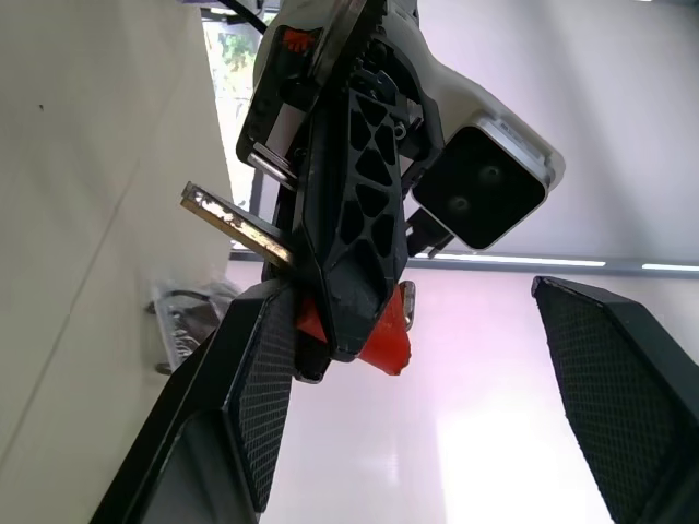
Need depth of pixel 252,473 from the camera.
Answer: 67 millimeters
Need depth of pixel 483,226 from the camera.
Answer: 171 millimeters
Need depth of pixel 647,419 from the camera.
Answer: 63 millimeters
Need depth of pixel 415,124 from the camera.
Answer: 128 millimeters
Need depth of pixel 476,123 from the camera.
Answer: 145 millimeters
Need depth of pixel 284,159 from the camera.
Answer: 124 millimeters
